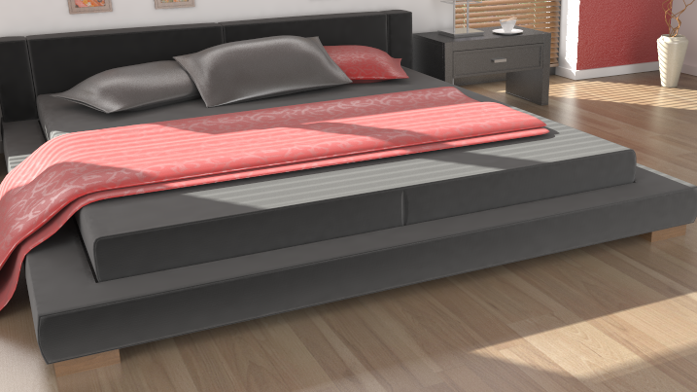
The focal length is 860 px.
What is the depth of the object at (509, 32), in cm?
502.0
